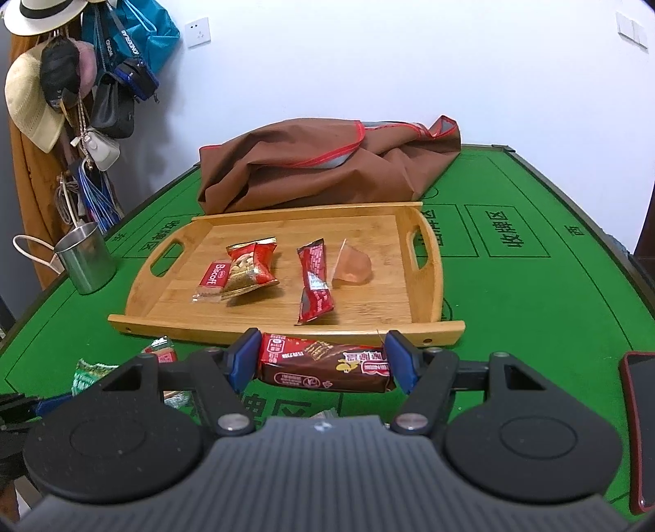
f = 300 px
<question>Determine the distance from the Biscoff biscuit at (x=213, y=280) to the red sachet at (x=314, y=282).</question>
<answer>My estimate is 13.0 centimeters.</answer>
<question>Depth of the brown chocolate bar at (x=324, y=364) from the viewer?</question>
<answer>12.4 centimeters, roughly.</answer>
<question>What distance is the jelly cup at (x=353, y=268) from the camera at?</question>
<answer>I'd say 31.9 centimeters.</answer>
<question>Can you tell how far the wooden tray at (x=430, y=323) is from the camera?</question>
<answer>The camera is 24.2 centimeters from the wooden tray at (x=430, y=323).</answer>
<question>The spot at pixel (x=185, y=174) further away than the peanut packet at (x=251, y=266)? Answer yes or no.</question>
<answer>yes</answer>
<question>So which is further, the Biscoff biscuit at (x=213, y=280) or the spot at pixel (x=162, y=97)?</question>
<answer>The spot at pixel (x=162, y=97) is more distant.</answer>
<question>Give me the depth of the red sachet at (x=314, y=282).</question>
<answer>The red sachet at (x=314, y=282) sits about 30.2 centimeters away.</answer>
